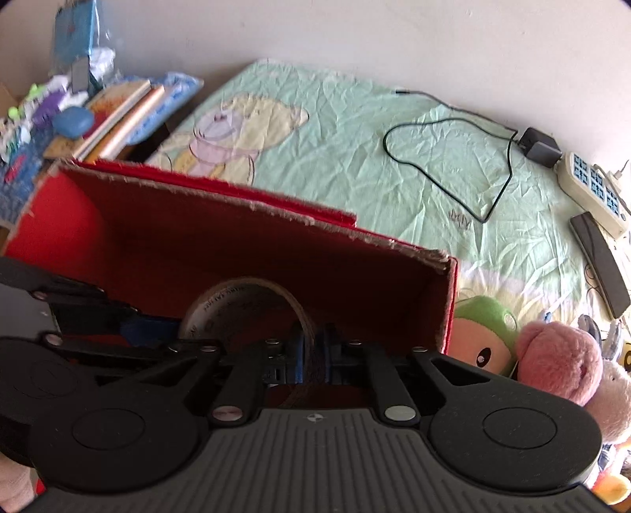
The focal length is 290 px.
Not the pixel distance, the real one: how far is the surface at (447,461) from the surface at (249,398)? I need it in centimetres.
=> 4.5 centimetres
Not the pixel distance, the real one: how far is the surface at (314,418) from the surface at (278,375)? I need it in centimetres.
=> 3.7 centimetres
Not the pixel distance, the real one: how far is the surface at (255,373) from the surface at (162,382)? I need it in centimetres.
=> 2.7 centimetres
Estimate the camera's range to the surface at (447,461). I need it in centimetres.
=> 4.0 centimetres
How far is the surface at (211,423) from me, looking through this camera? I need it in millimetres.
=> 53 millimetres
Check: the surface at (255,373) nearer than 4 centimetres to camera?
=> No
